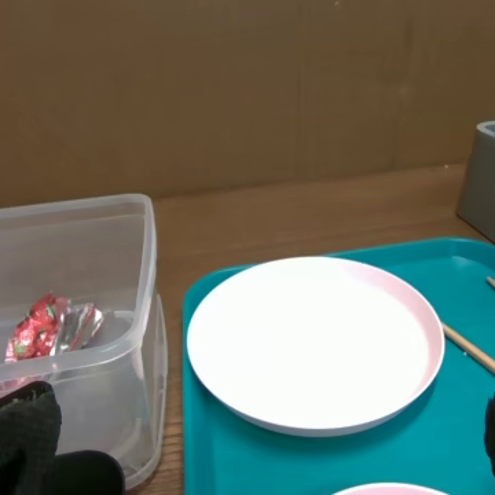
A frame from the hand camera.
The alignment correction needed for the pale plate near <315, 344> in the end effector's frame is 0.031 m right and 0.141 m down.
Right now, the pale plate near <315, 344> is 0.247 m from the gripper tips.
